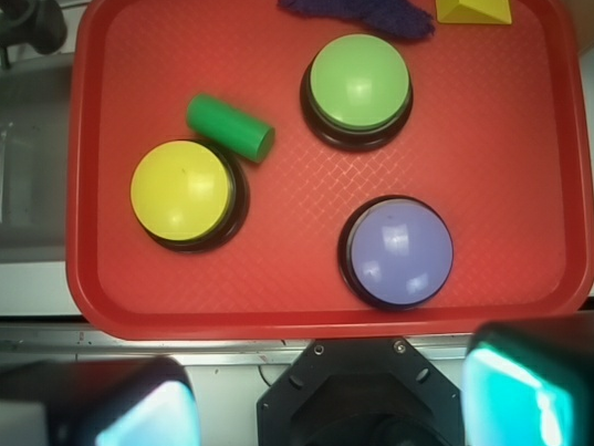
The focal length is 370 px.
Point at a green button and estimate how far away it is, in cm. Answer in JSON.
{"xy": [360, 81], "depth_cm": 25.5}
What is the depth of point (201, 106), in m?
0.26
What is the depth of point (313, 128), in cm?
27.9
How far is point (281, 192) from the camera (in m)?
0.28
